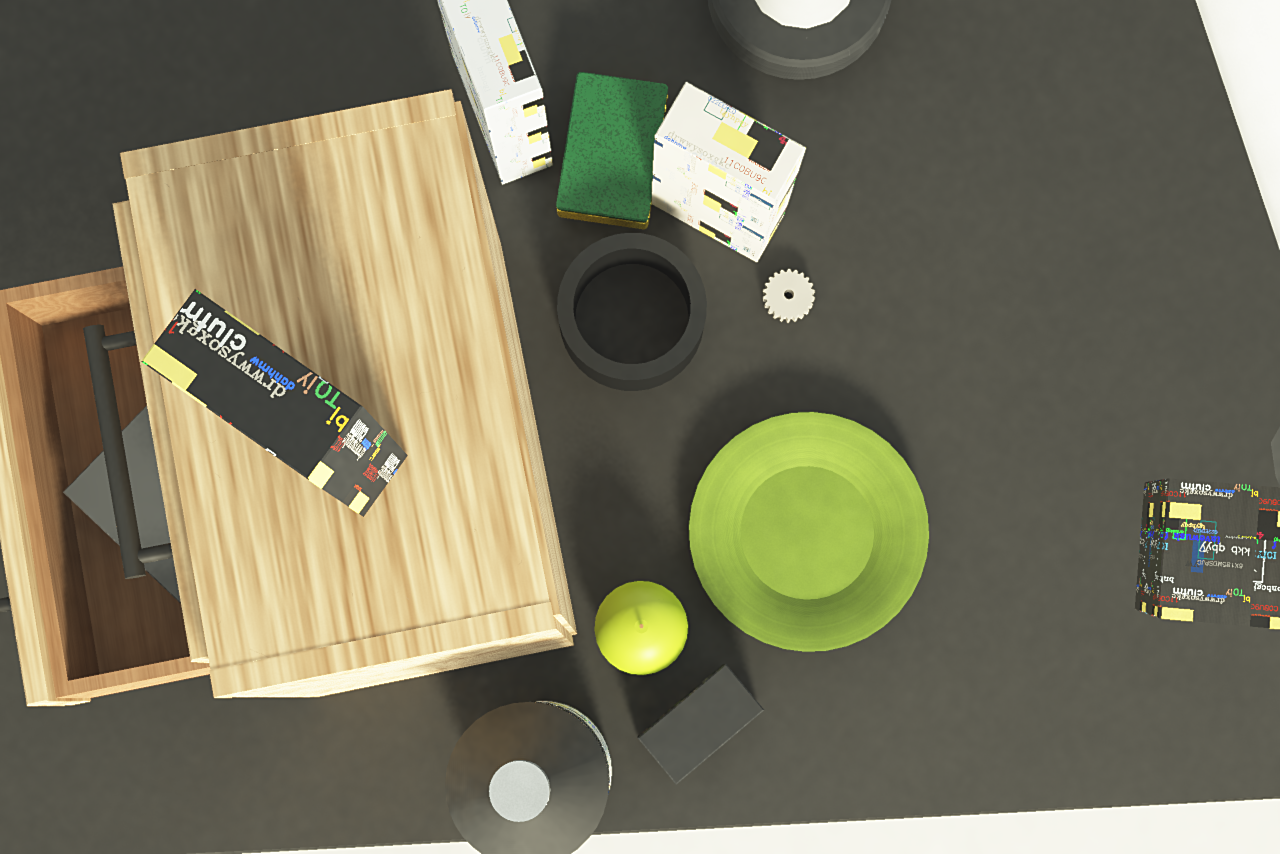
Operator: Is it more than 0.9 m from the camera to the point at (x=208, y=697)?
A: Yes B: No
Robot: A: Yes
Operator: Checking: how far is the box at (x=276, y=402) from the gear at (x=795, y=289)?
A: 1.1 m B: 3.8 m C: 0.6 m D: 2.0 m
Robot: C: 0.6 m
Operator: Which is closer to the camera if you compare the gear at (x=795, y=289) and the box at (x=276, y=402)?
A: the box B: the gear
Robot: A: the box
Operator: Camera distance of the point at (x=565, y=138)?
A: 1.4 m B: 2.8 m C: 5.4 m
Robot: A: 1.4 m
